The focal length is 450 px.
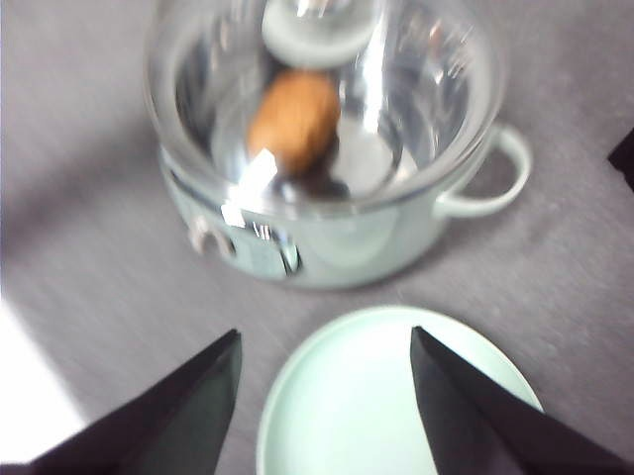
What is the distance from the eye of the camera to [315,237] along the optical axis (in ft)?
0.918

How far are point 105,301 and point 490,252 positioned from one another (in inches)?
13.16

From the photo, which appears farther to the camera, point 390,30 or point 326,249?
point 390,30

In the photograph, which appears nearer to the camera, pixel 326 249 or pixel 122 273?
pixel 326 249

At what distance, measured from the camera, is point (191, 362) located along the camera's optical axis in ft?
0.336

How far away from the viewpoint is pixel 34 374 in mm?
357

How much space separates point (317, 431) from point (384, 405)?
0.053 metres

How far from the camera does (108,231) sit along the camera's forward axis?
1.351 ft

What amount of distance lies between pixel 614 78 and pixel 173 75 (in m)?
0.448

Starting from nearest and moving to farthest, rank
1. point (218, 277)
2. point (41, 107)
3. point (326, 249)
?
point (326, 249) → point (218, 277) → point (41, 107)

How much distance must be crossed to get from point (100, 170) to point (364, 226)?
0.301 metres

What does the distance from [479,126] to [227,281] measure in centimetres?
23.6

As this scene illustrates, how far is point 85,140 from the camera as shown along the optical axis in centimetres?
45.7

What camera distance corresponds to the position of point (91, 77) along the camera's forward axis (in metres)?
0.494

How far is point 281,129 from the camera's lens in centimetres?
33.1

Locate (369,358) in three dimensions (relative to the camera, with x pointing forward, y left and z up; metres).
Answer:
(0.348, -0.034, -0.095)

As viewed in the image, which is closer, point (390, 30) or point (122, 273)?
point (390, 30)

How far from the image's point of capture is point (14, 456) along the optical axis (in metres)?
0.331

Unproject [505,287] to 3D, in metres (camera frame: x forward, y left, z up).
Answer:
(0.379, -0.152, -0.043)

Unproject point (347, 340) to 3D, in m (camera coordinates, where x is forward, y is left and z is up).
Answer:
(0.346, -0.017, -0.081)

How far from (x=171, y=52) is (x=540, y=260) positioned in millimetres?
339

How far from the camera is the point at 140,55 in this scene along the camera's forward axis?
1.659ft

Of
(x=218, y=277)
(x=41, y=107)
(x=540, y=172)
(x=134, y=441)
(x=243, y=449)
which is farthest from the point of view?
(x=41, y=107)
